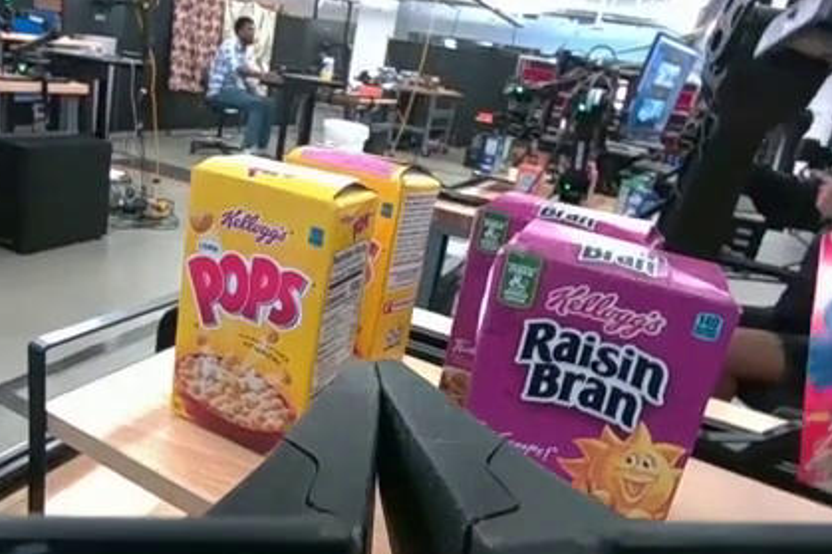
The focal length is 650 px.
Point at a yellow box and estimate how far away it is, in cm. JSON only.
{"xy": [280, 215], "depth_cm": 26.7}
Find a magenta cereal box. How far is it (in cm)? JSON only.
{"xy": [606, 312], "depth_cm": 21.4}
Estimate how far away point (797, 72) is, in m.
0.316
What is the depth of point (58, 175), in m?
3.454
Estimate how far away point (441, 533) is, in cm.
6.9
